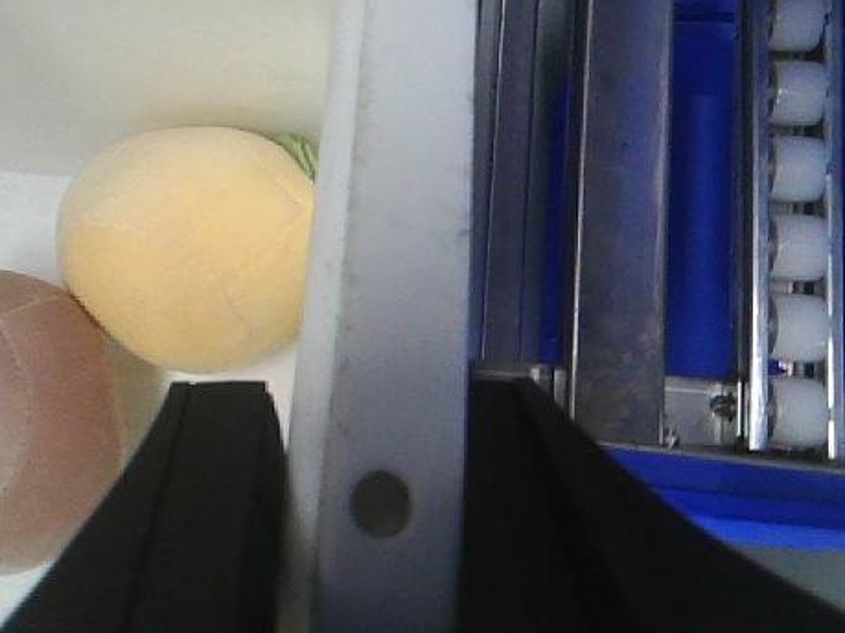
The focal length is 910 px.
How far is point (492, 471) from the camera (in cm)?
9.1
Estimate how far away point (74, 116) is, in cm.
30.0
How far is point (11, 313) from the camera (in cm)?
26.3
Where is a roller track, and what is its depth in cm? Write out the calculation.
Location: (792, 124)
Endpoints: (742, 125), (838, 124)
Apparent size = √((838 - 742)² + (125 - 124)²) = 96 px
Actual size ≈ 4.5 cm
Depth = focal length × actual size / apparent size = 910 × 4.5 / 96 = 42.7 cm
